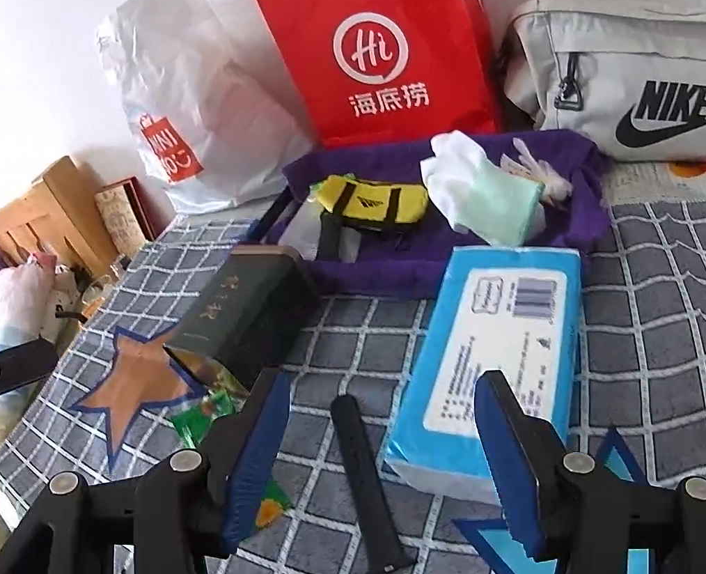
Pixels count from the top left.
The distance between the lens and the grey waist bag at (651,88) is 31 centimeters.
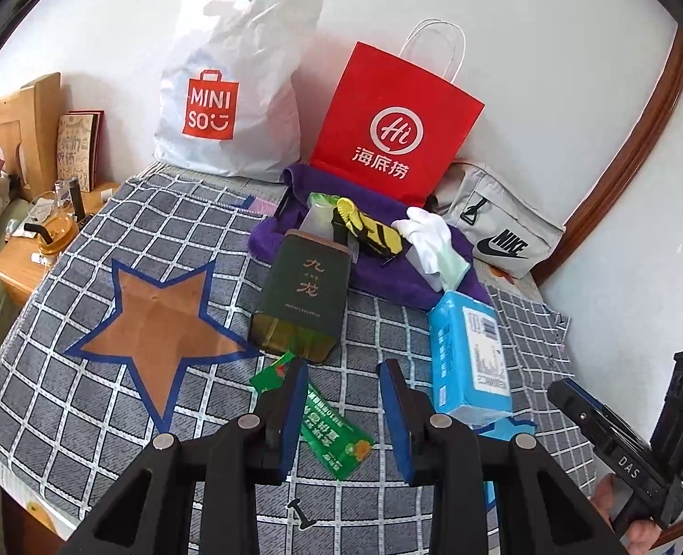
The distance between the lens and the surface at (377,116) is 40 centimeters.
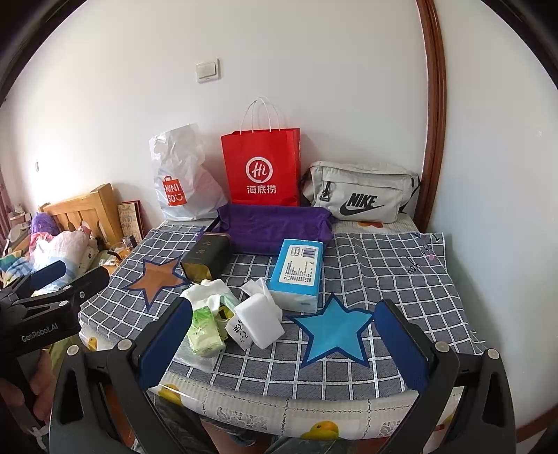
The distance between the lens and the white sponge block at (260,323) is 31 centimeters.
